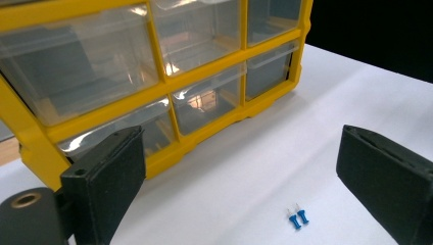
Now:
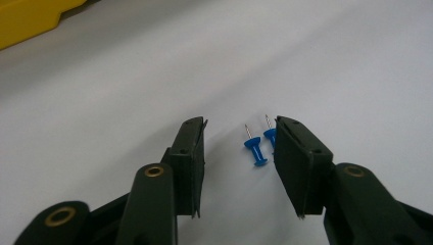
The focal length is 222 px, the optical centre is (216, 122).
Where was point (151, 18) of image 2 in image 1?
[227, 153]
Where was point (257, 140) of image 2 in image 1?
[295, 216]
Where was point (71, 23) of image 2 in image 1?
[187, 158]
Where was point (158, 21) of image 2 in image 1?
[231, 155]
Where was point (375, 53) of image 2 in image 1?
hidden
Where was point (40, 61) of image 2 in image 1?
[177, 180]
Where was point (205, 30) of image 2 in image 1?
[256, 158]
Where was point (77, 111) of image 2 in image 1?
[203, 206]
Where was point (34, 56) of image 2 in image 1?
[174, 177]
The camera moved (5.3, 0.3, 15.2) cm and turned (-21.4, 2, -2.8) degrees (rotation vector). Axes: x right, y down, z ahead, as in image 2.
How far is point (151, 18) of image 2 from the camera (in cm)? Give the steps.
In image 1: (227, 153)
Lens distortion: small
Without the rotation = (227, 153) rotated by (21.4, -2, 2.8) degrees = (220, 69)
Disparity in x = 220 − 151 = 69 px
Pixels from centre = 220 − 216 = 4 px
Depth = (focal length × move right − pixels from centre × move ahead) ÷ disparity = (222 × 5.3 − 4 × 15.2) ÷ 69 = (1176.6 − 60.8) ÷ 69 = 1115.8 ÷ 69 = 16.2 cm
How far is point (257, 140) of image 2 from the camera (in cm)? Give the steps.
In image 1: (295, 216)
Lens distortion: small
Without the rotation = (295, 216) rotated by (21.4, -2, 2.8) degrees = (278, 131)
Disparity in x = 278 − 257 = 21 px
Pixels from centre = 278 − 216 = 62 px
Depth = (focal length × move right − pixels from centre × move ahead) ÷ disparity = (222 × 5.3 − 62 × 15.2) ÷ 21 = (1176.6 − 942.4) ÷ 21 = 234.2 ÷ 21 = 11.2 cm
